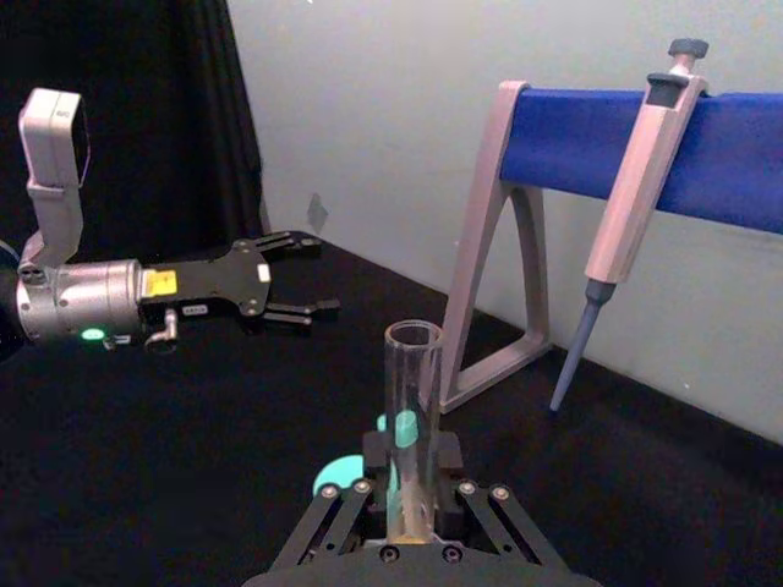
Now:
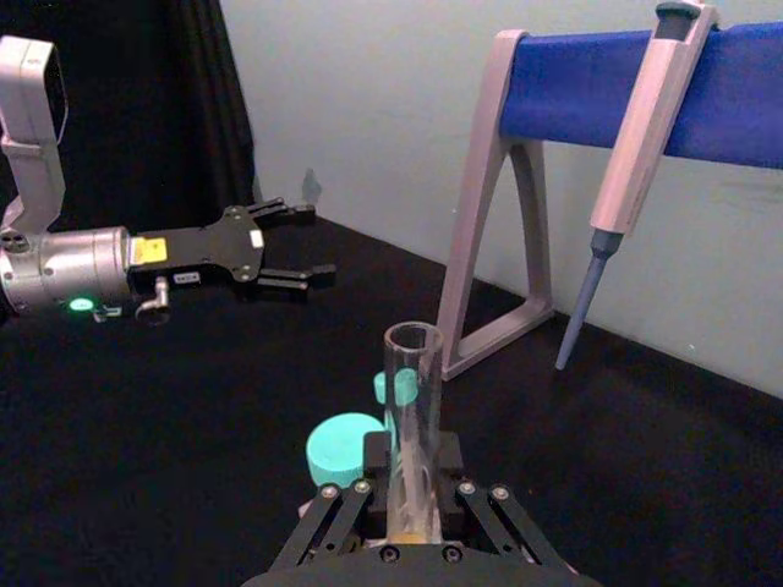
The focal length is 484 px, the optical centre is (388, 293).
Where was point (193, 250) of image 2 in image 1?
[202, 282]
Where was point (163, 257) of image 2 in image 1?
[173, 290]
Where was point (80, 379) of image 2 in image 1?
[86, 403]
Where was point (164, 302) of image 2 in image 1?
[173, 335]
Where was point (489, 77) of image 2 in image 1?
[492, 125]
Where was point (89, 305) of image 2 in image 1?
[101, 334]
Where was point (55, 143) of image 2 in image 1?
[77, 186]
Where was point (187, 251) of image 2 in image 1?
[196, 283]
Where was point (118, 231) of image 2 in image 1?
[130, 264]
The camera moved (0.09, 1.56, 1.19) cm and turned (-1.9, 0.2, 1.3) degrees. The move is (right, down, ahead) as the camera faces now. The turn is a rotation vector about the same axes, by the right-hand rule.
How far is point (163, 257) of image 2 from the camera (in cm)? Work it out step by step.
Same point in image 1: (173, 290)
Lens distortion: small
Corrected for the turn = (173, 290) rotated by (1.9, -0.2, -1.3) degrees = (171, 279)
Disparity in y = 279 - 257 = 22 px
Pixels from centre = 279 - 293 = -14 px
Depth = (focal length * move down - pixels from centre * move ahead) / disparity = (484 * 1.56 - (-14) * 1.19) / 22 = (755.04 - (-16.66)) / 22 = 771.7 / 22 = 35.1 cm
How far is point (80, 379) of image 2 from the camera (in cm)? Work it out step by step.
Same point in image 1: (86, 403)
Lens distortion: small
Corrected for the turn = (86, 403) rotated by (1.9, -0.2, -1.3) degrees = (88, 393)
Disparity in y = 393 - 379 = 14 px
Pixels from centre = 393 - 293 = 100 px
Depth = (focal length * move down - pixels from centre * move ahead) / disparity = (484 * 1.56 - 100 * 1.19) / 14 = (755.04 - 119) / 14 = 636.04 / 14 = 45.4 cm
